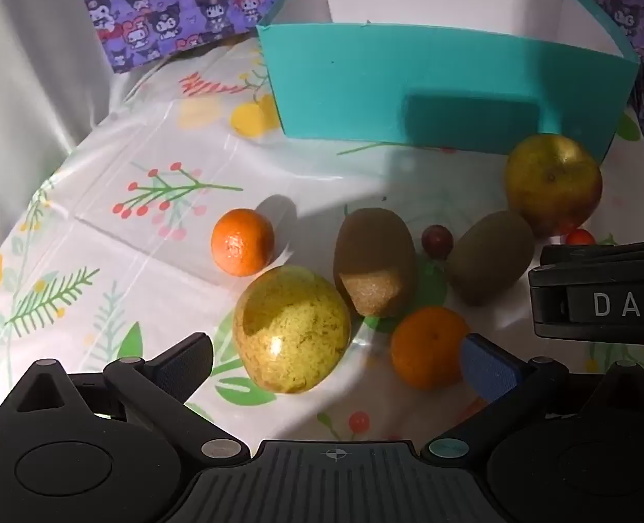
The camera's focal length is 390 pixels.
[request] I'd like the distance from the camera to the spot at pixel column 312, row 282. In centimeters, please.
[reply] Around 19.8 centimeters
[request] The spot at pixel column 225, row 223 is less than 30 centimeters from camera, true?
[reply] Yes
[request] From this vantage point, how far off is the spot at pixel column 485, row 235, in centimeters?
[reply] Around 21.4 centimeters
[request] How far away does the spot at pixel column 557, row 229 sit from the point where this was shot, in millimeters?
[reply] Around 219 millimeters
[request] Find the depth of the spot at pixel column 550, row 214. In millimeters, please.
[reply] Around 212 millimeters
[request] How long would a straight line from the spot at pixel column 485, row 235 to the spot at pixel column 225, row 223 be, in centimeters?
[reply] Around 15.9 centimeters
